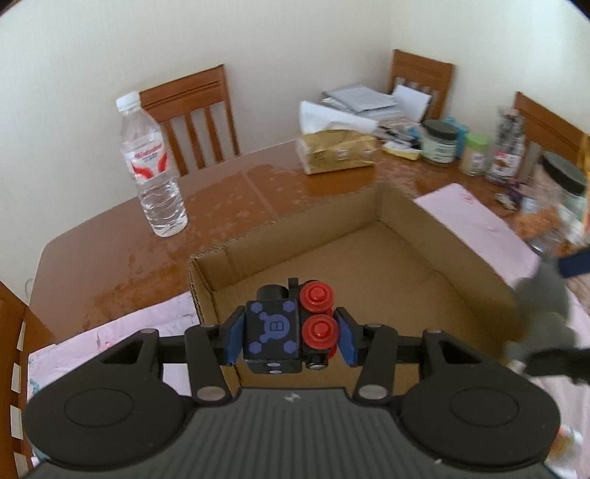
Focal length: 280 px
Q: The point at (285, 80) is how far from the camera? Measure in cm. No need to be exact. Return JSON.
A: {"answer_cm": 108}
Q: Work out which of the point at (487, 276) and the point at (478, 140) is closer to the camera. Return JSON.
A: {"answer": "point at (487, 276)"}
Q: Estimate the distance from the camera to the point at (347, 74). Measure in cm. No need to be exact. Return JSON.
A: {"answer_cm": 118}
